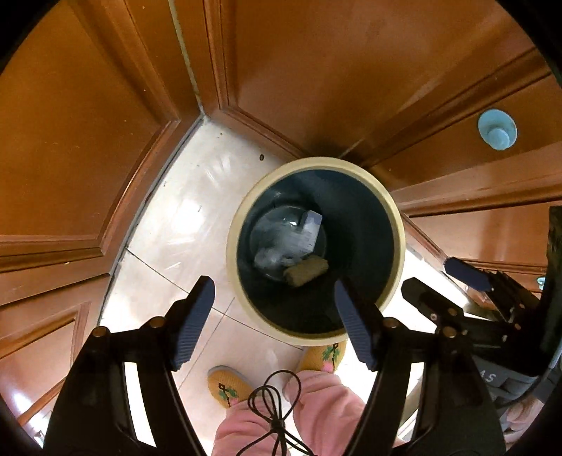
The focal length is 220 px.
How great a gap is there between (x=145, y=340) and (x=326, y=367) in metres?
0.52

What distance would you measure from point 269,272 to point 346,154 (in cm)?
27.4

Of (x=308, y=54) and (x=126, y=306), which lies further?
(x=126, y=306)

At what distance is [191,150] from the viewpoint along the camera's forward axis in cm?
47.6

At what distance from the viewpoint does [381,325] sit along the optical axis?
73mm

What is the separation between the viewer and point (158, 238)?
46.8 cm

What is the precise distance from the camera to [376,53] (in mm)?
114

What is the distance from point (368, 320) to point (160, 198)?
51.3cm

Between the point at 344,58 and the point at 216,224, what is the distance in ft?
1.42

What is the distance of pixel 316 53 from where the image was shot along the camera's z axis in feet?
0.48

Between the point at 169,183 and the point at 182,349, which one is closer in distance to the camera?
the point at 182,349

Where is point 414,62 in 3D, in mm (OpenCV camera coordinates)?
(98, -114, 99)

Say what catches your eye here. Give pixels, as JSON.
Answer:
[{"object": "carton", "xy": [308, 230]}, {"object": "clear plastic bottle", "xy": [277, 241]}]

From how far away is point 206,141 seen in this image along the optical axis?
1.582 feet

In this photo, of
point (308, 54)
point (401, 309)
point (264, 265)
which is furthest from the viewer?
point (401, 309)

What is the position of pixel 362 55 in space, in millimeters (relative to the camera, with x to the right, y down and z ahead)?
(67, -131, 124)

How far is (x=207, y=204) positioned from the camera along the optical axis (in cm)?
48.8

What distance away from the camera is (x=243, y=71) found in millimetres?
219
